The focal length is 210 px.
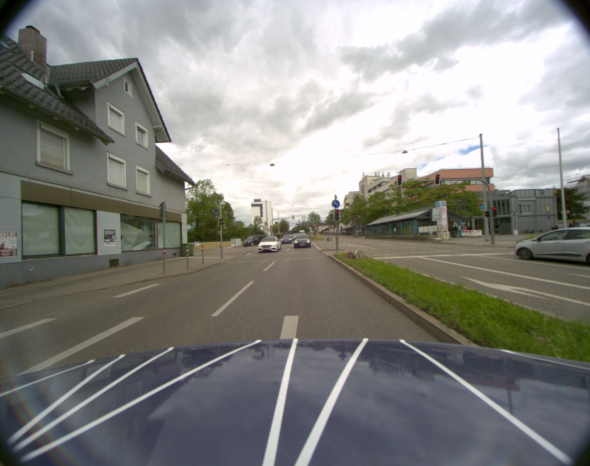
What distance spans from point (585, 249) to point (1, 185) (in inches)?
807

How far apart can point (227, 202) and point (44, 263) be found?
6385 cm

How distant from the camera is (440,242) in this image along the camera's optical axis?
2290 centimetres

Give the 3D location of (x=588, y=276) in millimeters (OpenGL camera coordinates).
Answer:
(9591, -1341, -6792)

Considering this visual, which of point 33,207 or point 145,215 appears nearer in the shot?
point 33,207

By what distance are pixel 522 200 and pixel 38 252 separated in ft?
203

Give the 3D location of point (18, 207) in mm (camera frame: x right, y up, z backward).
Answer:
(-9545, 966, -7112)

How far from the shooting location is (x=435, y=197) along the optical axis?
41511 mm

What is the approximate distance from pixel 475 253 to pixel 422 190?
40.6 metres

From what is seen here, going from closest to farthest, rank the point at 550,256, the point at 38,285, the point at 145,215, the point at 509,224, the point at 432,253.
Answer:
1. the point at 38,285
2. the point at 550,256
3. the point at 145,215
4. the point at 432,253
5. the point at 509,224

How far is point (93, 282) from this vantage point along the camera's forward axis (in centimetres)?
796

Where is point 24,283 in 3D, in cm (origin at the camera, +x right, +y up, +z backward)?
(-944, -166, -720)

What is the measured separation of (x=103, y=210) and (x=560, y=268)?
2025 cm

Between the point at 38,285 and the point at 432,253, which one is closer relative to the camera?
the point at 38,285

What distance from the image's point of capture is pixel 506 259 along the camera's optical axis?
10743mm

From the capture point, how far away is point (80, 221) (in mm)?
9300

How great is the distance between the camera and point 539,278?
662 cm

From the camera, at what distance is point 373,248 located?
20113 mm

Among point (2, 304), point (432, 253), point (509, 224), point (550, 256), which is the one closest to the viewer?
point (2, 304)

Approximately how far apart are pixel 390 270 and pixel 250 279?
522 cm

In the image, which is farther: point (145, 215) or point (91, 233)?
point (145, 215)

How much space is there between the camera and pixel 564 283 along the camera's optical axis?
19.7 feet

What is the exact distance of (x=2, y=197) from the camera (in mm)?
6774
